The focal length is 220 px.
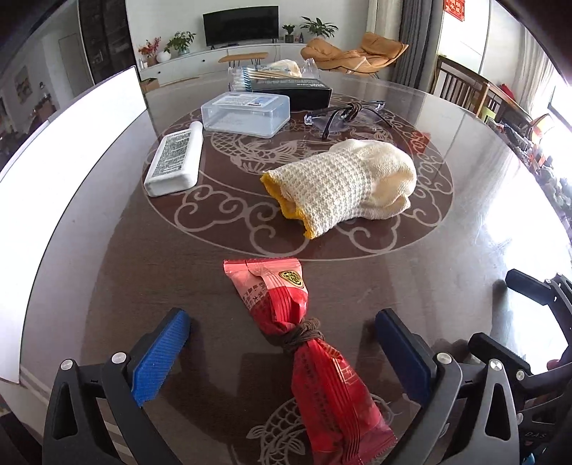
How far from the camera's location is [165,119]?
0.265 m

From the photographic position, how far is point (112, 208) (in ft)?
0.542

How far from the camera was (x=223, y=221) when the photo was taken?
5.98 inches

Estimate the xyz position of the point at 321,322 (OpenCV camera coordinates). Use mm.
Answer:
(23, 40, 115)

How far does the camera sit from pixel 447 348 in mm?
100

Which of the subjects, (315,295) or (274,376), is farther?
(315,295)

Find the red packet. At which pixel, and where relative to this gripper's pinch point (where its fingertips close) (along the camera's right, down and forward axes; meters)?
(304, 343), offset (0.010, 0.005, -0.044)

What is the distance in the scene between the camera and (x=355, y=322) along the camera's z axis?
114 mm

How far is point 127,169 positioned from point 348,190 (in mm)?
236

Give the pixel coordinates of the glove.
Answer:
(343, 182)

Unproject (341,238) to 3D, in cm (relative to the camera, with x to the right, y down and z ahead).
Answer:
(4.1, -0.7, 14.4)

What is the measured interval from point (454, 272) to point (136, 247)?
9.53 inches

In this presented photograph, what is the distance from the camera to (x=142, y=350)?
7.0 cm

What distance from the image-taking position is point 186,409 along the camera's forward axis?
0.087m

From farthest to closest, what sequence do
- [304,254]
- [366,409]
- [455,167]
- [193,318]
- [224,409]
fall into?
[455,167] > [304,254] > [193,318] > [224,409] > [366,409]

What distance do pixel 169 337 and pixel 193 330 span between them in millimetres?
26

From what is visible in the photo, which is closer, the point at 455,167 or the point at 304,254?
the point at 304,254

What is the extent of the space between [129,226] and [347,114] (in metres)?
0.270

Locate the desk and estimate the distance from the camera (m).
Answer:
(107, 250), 0.140 m

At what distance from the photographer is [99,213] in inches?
6.43
